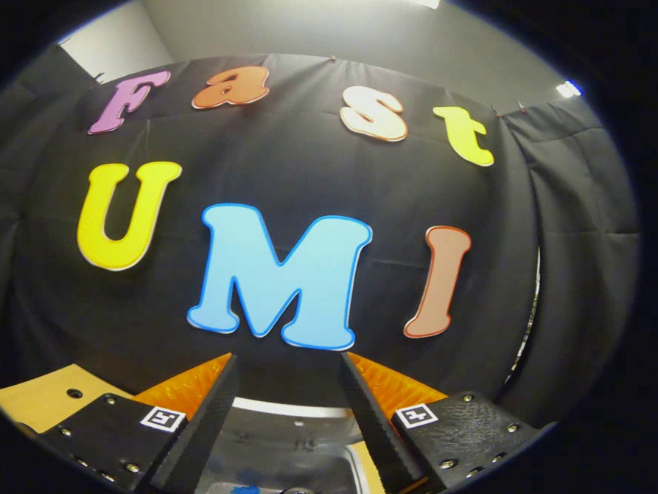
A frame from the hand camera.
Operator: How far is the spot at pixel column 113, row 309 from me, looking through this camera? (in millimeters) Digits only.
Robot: 356
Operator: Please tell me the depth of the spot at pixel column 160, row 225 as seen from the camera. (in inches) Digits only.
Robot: 15.8
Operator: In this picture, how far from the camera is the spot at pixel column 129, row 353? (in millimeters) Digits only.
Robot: 352
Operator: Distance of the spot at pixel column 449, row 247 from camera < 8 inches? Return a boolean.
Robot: False
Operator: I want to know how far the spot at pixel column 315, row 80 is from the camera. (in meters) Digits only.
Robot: 0.545
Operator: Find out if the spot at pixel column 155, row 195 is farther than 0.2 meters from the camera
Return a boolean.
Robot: True
